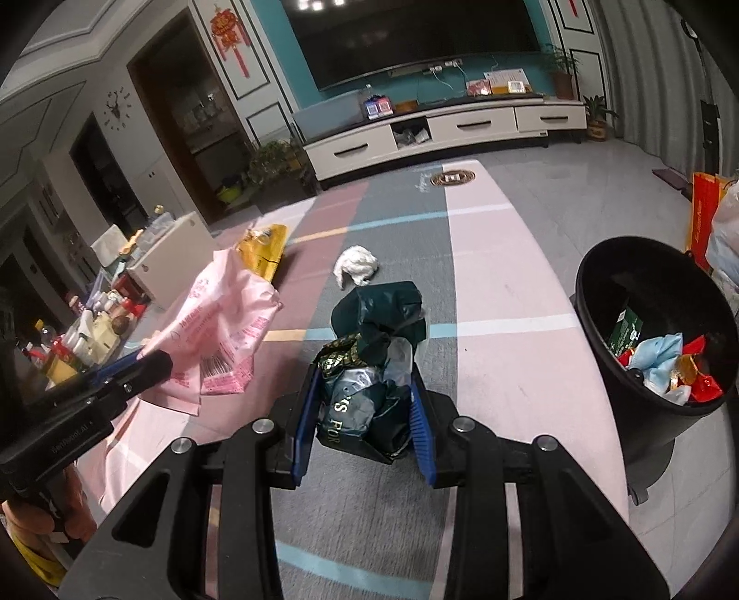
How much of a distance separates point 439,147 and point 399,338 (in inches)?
74.00

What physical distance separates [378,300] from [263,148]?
221.0 cm

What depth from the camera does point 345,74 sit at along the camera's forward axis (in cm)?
152.0

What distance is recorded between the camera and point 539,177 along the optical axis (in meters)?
1.209

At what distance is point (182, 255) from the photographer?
19.10 inches

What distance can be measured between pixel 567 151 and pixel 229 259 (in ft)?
6.917

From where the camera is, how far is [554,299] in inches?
8.70

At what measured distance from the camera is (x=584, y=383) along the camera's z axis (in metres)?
0.159

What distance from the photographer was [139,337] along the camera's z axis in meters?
0.443

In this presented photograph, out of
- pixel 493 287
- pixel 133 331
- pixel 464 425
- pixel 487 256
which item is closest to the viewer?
pixel 464 425

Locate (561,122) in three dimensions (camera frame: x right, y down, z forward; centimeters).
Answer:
(134.6, -122.1, 131.6)

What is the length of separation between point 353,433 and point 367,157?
192.0cm

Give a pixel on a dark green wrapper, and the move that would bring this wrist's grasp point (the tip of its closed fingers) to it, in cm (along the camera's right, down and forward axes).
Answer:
[369, 369], offset (0.0, -1.0, -2.1)

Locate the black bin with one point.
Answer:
(600, 323)

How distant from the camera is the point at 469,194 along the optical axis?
0.403 m

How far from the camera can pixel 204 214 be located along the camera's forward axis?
2.598 meters

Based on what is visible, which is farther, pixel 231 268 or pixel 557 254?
pixel 557 254

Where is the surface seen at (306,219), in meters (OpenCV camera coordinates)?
(-0.116, -0.156, 0.531)

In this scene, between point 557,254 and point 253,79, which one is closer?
point 557,254
